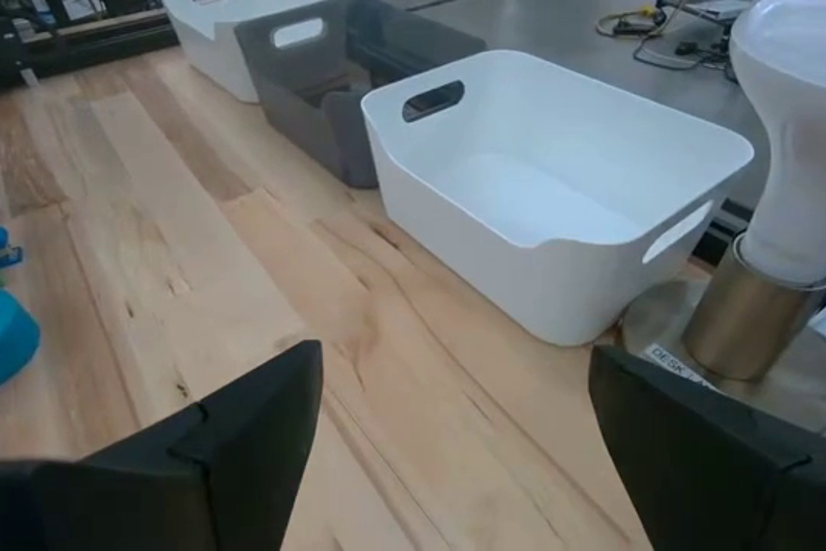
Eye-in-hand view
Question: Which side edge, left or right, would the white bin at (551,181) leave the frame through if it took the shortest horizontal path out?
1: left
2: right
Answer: 2

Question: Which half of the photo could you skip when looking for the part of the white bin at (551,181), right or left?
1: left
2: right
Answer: 1

